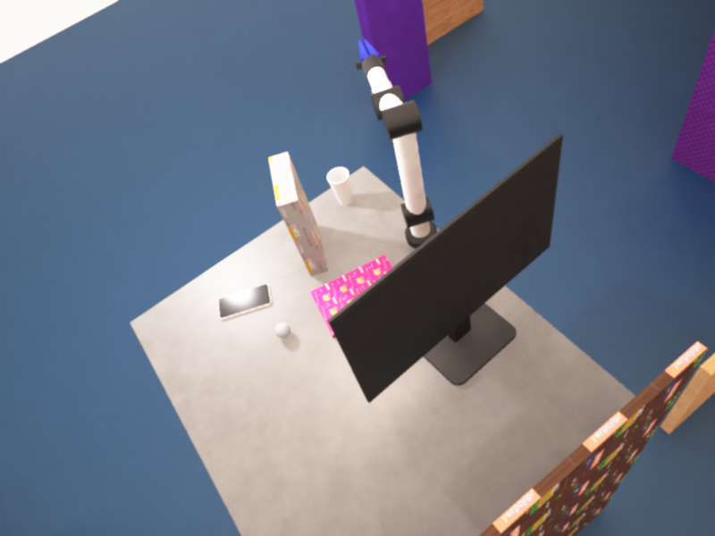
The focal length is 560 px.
The camera sees the phone at 244,301 at a depth of 1.6m.
Comparing how far the monitor at 452,285 and pixel 340,286 are from the camera, the nearer is the monitor at 452,285.
The distance from the cup at 340,185 to the phone at 244,301 is 0.5m.
In terms of distance to the camera, between the cup at 340,185 and the box at 297,213 the larger belongs to the cup.
